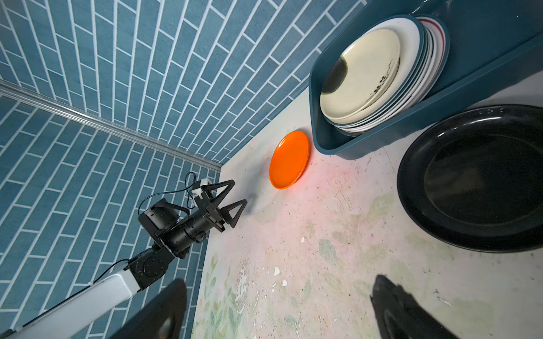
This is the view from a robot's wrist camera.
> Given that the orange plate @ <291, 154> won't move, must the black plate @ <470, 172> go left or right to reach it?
left
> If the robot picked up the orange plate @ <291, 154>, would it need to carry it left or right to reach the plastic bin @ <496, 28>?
right
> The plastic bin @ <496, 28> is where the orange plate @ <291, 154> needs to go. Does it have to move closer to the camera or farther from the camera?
closer
